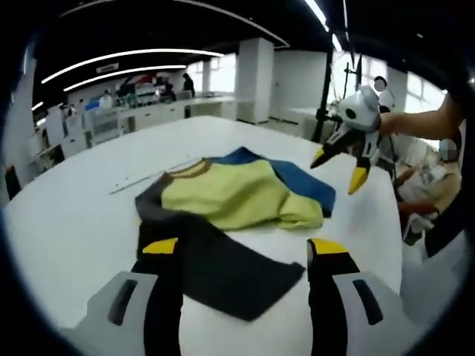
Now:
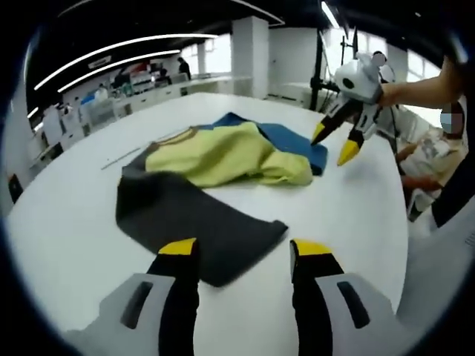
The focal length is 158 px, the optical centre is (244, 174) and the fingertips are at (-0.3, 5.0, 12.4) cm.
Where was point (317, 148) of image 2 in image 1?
[326, 191]
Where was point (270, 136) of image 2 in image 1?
[284, 178]
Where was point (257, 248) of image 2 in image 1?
[280, 288]
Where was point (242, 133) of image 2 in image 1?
[259, 175]
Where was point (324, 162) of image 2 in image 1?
[333, 204]
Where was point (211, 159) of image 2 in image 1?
[232, 202]
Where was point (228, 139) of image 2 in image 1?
[246, 180]
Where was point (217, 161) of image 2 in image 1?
[237, 204]
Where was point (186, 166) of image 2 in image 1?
[207, 208]
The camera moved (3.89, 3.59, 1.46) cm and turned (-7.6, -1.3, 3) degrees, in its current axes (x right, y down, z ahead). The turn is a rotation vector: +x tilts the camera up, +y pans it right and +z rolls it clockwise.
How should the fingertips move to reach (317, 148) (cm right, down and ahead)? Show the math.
In image 1: (326, 191)
Lens distortion: too large to triangulate
Estimated depth ≈ 30.0 cm
Right of the camera ≈ 15.2 cm
Down from the camera ≈ -5.4 cm
Offset = (right, down, depth) - fingertips = (15.2, -5.4, 30.0) - (-0.3, 5.0, 12.4) = (15.5, -10.4, 17.6) cm
Would closing now pinch that exact spot? no
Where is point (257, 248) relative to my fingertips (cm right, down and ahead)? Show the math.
In image 1: (280, 288)
Lens distortion: too large to triangulate
Estimated depth ≈ 14.1 cm
Right of the camera ≈ 1.3 cm
Down from the camera ≈ 7.2 cm
Offset = (right, down, depth) - fingertips = (1.3, 7.2, 14.1) - (-0.3, 5.0, 12.4) = (1.6, 2.2, 1.7) cm
Would closing now pinch that exact spot? no
